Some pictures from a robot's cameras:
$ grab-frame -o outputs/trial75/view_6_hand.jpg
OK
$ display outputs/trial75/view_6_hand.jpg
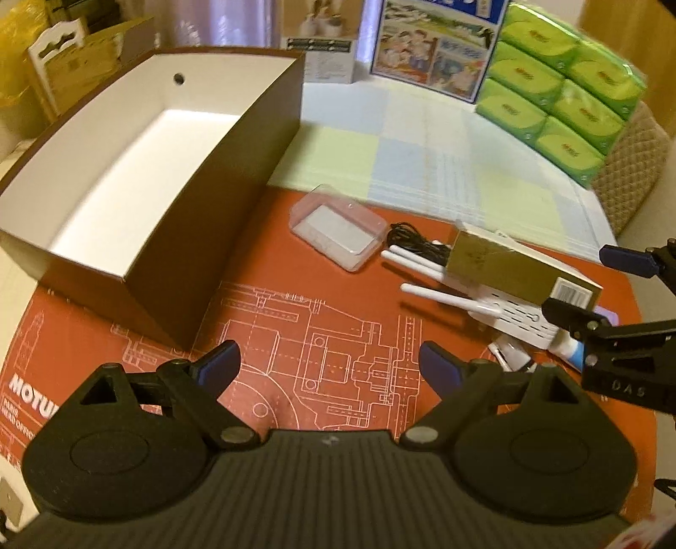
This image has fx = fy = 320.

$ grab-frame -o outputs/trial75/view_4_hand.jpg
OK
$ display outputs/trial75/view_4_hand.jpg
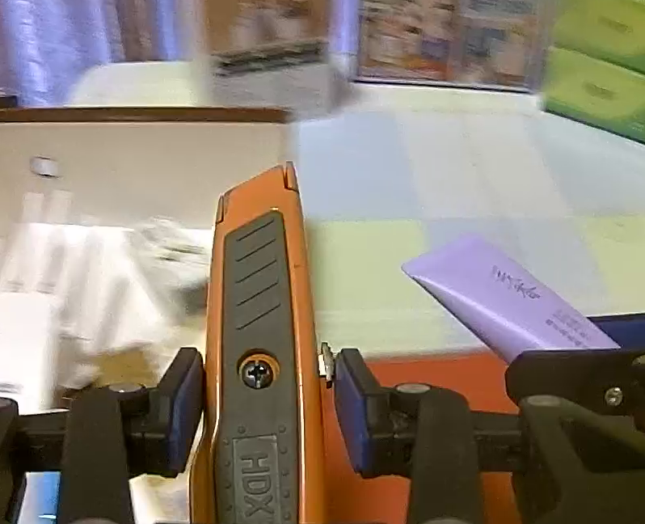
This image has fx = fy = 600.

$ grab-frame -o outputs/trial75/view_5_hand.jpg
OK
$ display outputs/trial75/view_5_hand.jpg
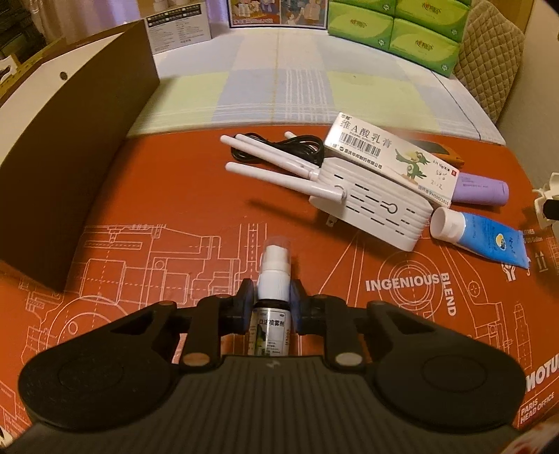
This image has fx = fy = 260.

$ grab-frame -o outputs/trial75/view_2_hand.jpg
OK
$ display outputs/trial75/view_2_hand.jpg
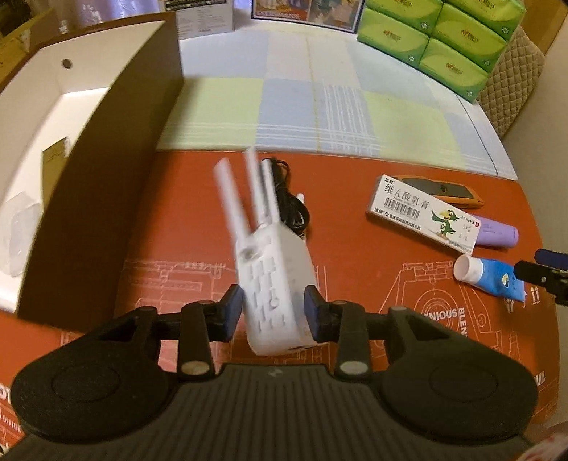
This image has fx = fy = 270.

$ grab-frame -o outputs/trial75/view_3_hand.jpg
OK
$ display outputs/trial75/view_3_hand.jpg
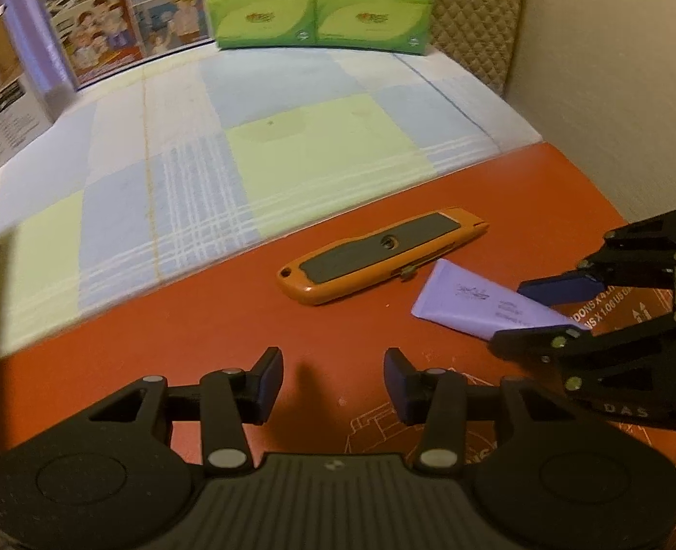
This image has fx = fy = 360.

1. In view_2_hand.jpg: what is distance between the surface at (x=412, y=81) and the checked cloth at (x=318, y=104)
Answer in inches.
8.6 inches.
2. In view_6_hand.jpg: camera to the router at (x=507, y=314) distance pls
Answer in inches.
9.0 inches.
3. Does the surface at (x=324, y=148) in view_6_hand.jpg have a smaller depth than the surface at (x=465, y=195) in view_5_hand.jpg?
No.
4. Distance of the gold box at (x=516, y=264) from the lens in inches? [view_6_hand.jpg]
8.3 inches.
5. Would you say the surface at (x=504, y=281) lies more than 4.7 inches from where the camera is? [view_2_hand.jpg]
Yes.
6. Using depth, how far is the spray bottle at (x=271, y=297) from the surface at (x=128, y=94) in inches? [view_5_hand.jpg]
12.0 inches.
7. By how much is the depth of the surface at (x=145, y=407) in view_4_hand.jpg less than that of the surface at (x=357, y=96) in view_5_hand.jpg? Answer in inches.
7.9 inches.
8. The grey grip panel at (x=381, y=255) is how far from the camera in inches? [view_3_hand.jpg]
8.6 inches.
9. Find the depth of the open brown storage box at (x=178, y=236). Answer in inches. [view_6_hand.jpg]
7.3 inches.
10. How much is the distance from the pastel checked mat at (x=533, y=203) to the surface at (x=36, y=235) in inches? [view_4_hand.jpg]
17.4 inches.
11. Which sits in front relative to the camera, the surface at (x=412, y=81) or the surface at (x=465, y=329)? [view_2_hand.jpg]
The surface at (x=465, y=329).
